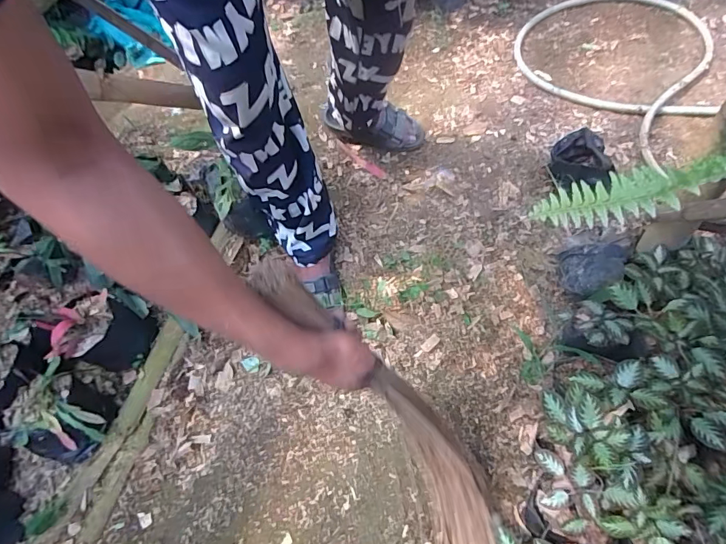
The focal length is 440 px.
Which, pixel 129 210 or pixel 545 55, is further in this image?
pixel 545 55

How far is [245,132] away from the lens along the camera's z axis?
62.6 centimetres

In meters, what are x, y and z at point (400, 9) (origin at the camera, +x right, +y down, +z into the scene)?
(0.064, -0.440, 0.729)

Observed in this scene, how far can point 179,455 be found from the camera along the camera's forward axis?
83.5cm

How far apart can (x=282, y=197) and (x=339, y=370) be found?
0.441 meters

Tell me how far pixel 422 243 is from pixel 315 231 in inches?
10.17

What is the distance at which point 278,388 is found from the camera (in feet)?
2.890

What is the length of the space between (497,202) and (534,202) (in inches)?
3.44

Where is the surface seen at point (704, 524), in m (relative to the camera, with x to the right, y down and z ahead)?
(0.484, 0.357, 0.598)

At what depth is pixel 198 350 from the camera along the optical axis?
3.059ft

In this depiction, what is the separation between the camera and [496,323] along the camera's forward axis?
87.7cm

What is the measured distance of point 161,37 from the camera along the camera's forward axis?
918mm

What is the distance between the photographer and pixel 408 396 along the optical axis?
1.934ft

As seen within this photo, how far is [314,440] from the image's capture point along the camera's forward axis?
826mm

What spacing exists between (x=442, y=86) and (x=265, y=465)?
1.098 metres

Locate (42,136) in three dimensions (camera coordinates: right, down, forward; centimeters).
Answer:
(-17.5, -7.4, 24.7)

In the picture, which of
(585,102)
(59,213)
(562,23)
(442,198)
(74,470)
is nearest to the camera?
(59,213)

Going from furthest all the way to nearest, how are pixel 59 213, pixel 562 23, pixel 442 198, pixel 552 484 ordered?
pixel 562 23, pixel 442 198, pixel 552 484, pixel 59 213

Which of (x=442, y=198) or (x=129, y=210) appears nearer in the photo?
(x=129, y=210)

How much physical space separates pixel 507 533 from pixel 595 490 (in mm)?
150

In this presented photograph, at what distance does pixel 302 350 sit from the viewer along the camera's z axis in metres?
0.414

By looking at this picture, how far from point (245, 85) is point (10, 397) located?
2.277 ft

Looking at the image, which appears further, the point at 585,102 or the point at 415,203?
the point at 585,102
